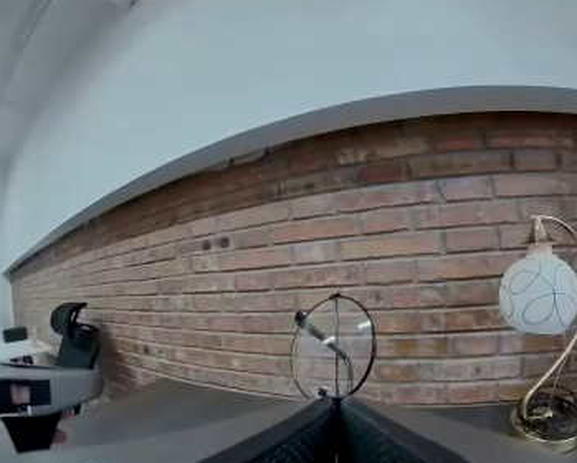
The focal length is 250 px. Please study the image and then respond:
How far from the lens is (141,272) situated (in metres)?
0.937

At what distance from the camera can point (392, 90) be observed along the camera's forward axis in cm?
44.3

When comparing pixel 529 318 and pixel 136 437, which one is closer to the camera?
pixel 529 318

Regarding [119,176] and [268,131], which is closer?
[268,131]

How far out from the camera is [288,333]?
613 mm

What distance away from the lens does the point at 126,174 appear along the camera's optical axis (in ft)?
2.693

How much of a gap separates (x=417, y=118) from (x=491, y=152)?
0.194 metres

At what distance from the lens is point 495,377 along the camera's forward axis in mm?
365

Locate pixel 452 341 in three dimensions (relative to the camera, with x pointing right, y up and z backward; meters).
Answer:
(0.353, -0.232, -0.429)

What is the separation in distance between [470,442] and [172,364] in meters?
0.933

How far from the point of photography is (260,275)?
674 mm

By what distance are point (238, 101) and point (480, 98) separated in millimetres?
539

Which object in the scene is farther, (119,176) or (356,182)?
(119,176)

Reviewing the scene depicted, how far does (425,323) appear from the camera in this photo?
464mm

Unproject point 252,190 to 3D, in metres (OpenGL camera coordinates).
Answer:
(-0.103, 0.115, -0.725)

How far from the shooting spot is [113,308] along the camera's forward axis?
1.035 metres

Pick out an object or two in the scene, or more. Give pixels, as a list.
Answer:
- thin black wire-rimmed round glasses (334, 351)
